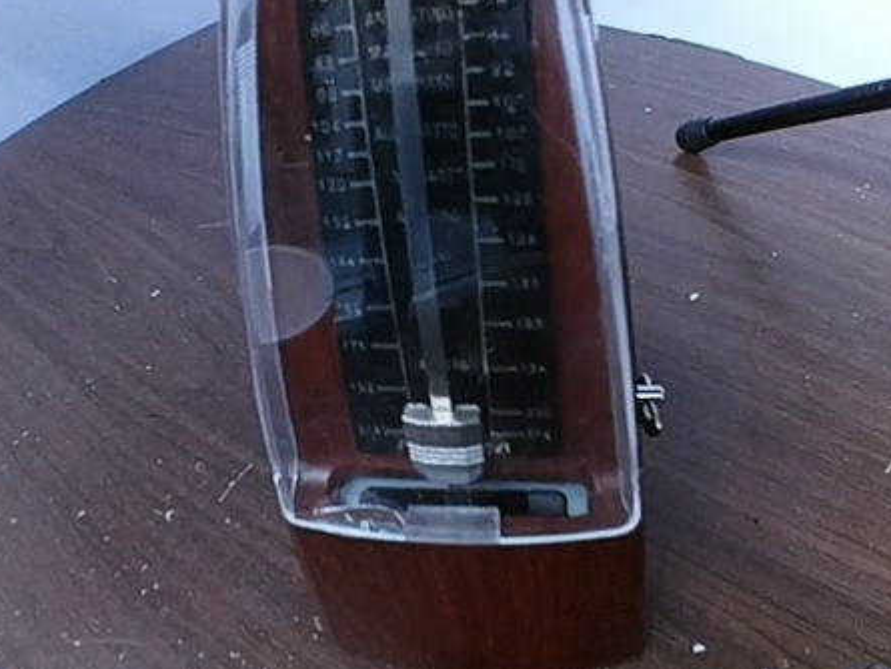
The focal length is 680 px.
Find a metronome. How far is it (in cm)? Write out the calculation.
Position in the image: (453, 397)
Edges: (243, 299), (622, 246)
Apparent size = √((622 - 243)² + (299 - 246)²) = 383 px
Physical size ≈ 7.5 cm
Depth = focal length × physical size / apparent size = 680 × 7.5 / 383 = 13.3 cm
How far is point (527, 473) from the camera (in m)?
0.138
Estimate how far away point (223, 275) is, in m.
0.300
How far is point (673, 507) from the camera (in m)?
0.214
